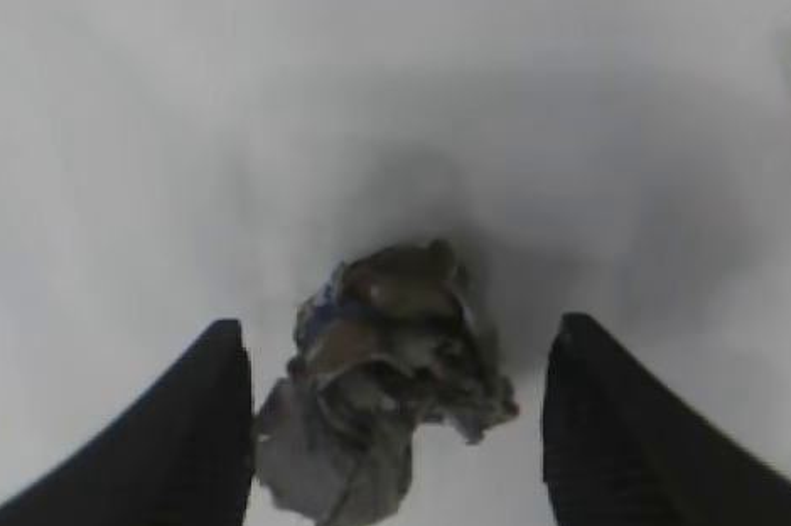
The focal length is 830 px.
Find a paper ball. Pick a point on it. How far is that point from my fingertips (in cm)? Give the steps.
Where the fingertips would meet: at (393, 340), depth ~ 12.1 cm
Paper ball: at (383, 403), depth ~ 11.2 cm
Forward = object depth - fingertip depth = 11.2 - 12.1 = -0.9 cm
Right of the fingertips ~ -0.1 cm
Down from the fingertips ~ 0.6 cm
Straight-line distance = sqrt(forward**2 + right**2 + down**2) = sqrt((-0.9)**2 + (-0.1)**2 + 0.6**2) = 1.1 cm
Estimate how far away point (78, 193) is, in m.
0.136
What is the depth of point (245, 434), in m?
0.111
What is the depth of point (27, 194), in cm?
13.7
